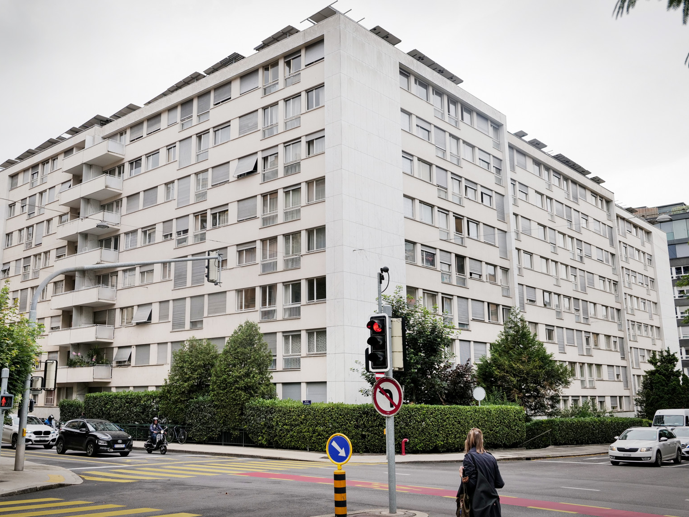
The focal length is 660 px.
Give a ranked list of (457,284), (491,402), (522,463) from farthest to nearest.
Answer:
1. (457,284)
2. (491,402)
3. (522,463)

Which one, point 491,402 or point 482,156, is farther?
point 482,156

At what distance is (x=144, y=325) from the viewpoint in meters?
42.6

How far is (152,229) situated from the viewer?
1739 inches

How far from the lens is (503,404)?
3464 centimetres

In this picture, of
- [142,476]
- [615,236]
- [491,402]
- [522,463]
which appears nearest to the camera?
[142,476]

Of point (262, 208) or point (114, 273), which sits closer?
point (262, 208)

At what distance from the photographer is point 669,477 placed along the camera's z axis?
20441 mm

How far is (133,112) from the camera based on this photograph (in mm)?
47371

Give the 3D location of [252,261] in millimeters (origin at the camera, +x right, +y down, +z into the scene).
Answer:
(-5320, 163, 37583)

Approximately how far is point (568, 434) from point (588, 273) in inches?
977

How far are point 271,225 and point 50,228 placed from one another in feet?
83.1

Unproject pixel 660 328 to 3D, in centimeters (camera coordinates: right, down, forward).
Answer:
(3442, 759, 7349)

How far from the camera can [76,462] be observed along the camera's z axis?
23.4 metres

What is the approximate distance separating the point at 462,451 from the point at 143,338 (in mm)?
22172

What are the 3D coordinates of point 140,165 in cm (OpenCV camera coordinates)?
(-1469, -670, 4647)

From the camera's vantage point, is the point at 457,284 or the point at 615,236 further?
the point at 615,236

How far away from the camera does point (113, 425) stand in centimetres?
2841

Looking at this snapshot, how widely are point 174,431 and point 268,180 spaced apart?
1479cm

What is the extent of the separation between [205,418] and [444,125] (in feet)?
77.8

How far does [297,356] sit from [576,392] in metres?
28.9

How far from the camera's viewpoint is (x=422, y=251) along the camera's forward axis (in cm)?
3892

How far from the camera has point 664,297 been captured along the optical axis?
75.8 m
